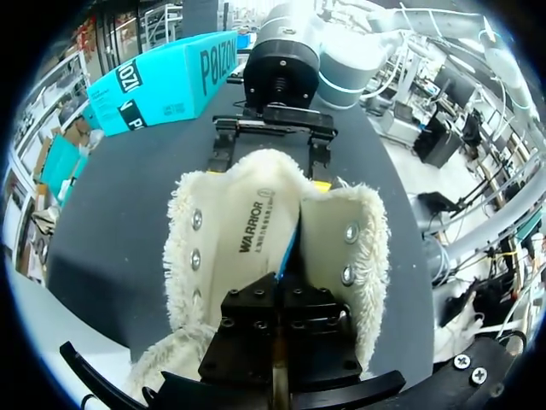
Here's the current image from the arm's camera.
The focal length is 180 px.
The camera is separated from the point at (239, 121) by 19.8cm.
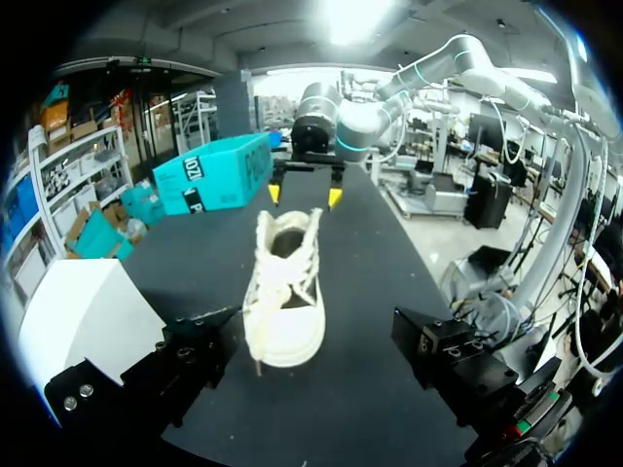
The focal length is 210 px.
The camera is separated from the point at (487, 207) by 162.0cm.
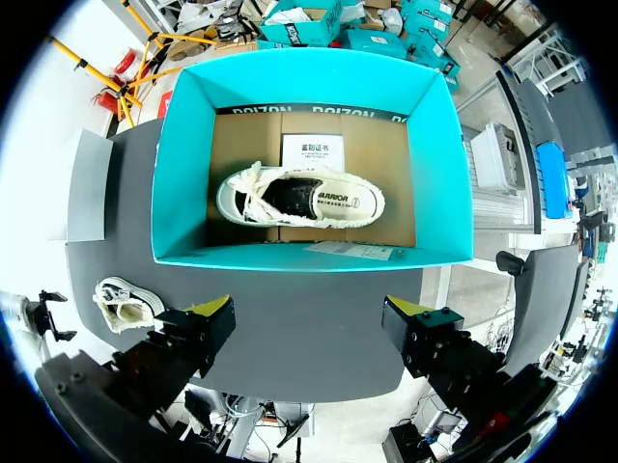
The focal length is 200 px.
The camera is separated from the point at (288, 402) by 35.6cm.
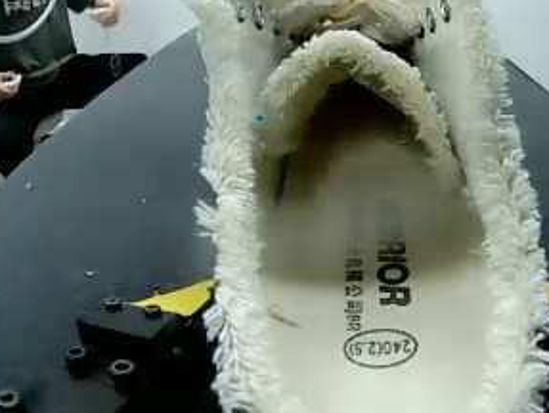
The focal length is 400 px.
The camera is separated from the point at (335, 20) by 15.8cm.
